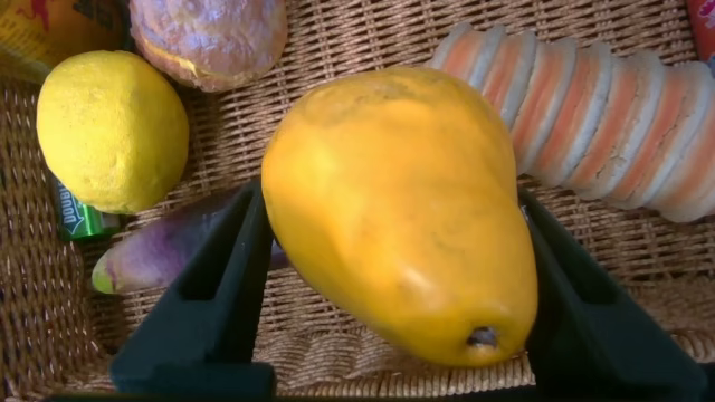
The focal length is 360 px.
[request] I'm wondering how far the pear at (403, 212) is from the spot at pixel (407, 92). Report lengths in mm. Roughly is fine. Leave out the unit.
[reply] 30
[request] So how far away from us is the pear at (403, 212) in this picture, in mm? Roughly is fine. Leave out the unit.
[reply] 69
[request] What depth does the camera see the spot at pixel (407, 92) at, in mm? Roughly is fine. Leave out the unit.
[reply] 83
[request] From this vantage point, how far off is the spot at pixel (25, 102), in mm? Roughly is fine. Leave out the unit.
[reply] 198
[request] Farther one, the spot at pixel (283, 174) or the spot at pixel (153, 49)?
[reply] spot at pixel (153, 49)
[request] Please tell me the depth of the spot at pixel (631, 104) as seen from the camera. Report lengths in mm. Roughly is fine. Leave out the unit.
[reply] 142
